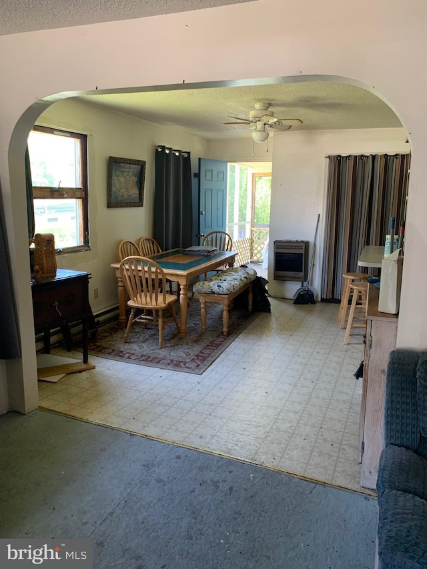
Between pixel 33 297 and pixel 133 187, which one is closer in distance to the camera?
pixel 33 297

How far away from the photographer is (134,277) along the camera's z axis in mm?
4039

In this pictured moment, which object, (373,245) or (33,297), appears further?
(373,245)

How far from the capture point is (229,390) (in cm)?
317

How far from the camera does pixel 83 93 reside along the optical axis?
89.7 inches

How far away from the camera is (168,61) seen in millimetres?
2025

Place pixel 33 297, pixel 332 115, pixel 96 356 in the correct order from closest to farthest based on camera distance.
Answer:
pixel 33 297 < pixel 96 356 < pixel 332 115

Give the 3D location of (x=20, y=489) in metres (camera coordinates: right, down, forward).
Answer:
(-0.92, 0.98, 2.09)

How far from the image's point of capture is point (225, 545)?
177 centimetres

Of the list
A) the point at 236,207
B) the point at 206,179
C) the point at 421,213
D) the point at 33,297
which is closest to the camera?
the point at 421,213

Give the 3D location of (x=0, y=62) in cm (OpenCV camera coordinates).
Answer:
(-118, -123, 242)

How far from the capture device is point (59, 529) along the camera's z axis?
184cm

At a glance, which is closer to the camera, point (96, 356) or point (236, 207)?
point (96, 356)

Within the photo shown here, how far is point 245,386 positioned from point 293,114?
114 inches

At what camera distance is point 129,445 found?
244cm

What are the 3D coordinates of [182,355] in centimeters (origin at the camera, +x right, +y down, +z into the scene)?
(-27, 62, 381)

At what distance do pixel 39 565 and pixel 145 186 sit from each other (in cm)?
429

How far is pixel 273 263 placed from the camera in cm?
599

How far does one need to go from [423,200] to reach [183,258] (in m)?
3.38

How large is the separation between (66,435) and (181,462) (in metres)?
0.73

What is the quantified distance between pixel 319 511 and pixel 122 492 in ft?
2.99

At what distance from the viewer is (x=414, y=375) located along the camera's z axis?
1.66 metres

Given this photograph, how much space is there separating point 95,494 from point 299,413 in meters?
1.37
